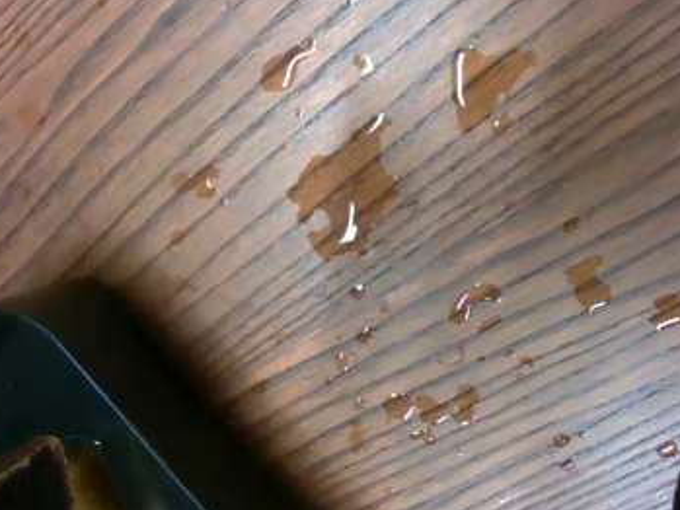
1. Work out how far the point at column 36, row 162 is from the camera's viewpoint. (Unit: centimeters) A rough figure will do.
Its depth is about 22 cm.
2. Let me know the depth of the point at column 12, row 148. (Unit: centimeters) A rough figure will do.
Looks like 22 cm.
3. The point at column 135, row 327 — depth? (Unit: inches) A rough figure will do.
It's about 9 in away.
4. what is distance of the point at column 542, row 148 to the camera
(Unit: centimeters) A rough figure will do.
I'd estimate 18 cm.
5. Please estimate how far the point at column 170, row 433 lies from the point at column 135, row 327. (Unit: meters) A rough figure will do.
Roughly 0.04 m.
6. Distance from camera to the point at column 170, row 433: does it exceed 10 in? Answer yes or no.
No.
